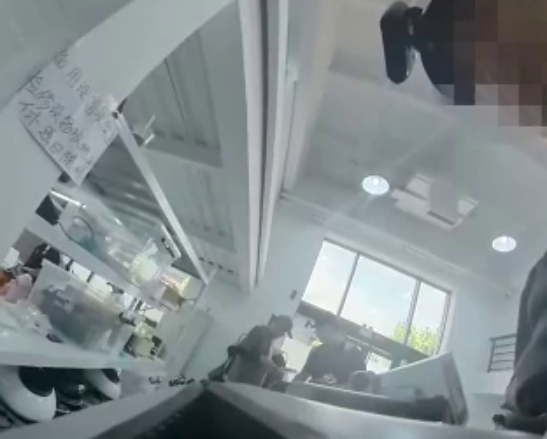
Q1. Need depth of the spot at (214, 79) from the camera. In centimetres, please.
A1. 161.2

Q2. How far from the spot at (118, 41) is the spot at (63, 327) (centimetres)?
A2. 129.2

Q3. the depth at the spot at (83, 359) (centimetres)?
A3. 87.6

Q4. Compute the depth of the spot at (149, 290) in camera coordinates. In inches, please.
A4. 52.9

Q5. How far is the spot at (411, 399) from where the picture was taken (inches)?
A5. 6.5

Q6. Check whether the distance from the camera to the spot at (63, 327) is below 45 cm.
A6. no

